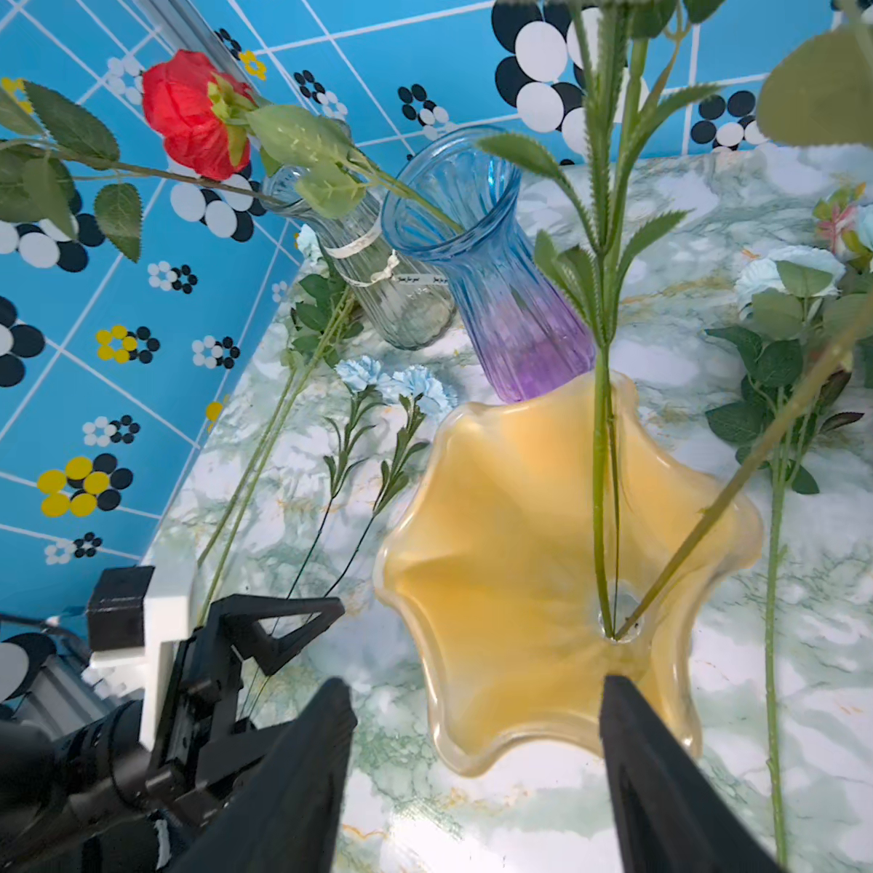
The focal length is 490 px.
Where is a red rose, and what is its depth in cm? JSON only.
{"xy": [210, 147], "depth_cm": 34.6}
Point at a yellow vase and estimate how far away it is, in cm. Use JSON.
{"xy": [487, 571], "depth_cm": 23.9}
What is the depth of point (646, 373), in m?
0.44
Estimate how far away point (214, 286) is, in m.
0.73
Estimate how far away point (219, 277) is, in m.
0.73
